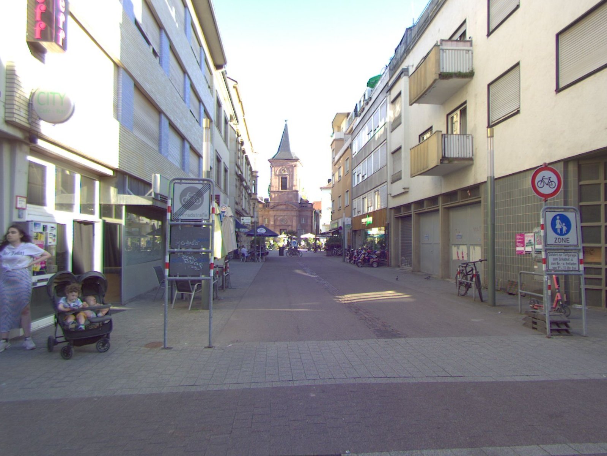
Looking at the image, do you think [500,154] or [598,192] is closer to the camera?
[598,192]

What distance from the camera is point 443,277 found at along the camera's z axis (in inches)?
614

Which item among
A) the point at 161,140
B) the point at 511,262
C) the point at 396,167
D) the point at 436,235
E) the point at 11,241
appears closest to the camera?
the point at 11,241

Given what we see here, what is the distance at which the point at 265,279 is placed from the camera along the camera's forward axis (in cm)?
1509

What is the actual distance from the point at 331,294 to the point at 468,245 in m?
7.07

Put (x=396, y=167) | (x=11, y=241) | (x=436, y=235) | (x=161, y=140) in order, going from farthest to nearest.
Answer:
(x=396, y=167) → (x=436, y=235) → (x=161, y=140) → (x=11, y=241)

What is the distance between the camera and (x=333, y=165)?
47.4 meters

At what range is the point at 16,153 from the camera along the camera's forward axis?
20.1 feet

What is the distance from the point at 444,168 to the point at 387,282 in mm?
5406

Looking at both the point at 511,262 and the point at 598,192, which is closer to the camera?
the point at 598,192

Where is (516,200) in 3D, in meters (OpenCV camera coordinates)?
(6.51, -0.81, 11.22)

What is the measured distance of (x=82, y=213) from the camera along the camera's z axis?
28.2 ft

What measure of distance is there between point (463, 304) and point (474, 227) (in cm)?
626

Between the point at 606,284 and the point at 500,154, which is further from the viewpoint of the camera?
the point at 500,154

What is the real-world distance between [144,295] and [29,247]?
4.94 m

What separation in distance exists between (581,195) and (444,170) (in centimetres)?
680

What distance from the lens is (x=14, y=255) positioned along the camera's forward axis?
553 cm

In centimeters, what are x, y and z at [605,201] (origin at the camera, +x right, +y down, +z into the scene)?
(746, -63, 903)

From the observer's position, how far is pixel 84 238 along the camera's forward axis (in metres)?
9.03

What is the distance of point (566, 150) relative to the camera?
923cm

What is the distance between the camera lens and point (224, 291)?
37.1ft

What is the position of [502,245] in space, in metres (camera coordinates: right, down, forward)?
(6.49, 0.54, 11.97)

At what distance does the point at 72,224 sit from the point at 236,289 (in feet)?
16.5
